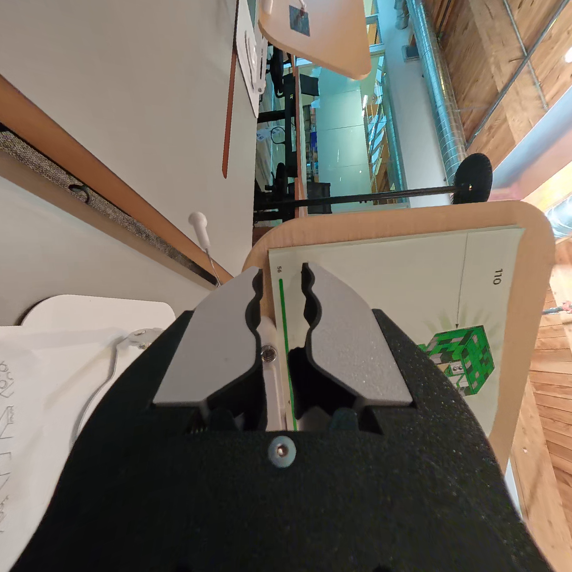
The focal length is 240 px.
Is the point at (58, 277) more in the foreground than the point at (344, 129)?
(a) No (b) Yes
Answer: (b) Yes
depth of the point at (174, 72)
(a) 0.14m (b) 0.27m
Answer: (b) 0.27m
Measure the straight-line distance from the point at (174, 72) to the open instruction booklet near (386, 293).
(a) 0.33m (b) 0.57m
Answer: (a) 0.33m
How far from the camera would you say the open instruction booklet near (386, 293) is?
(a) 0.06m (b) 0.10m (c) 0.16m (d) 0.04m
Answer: (c) 0.16m
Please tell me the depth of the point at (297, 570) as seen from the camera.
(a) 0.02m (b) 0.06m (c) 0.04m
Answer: (c) 0.04m
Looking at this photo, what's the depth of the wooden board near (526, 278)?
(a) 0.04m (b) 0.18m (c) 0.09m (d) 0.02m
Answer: (b) 0.18m
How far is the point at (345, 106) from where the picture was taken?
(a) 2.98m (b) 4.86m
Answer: (b) 4.86m
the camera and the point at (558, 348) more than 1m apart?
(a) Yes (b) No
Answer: (a) Yes
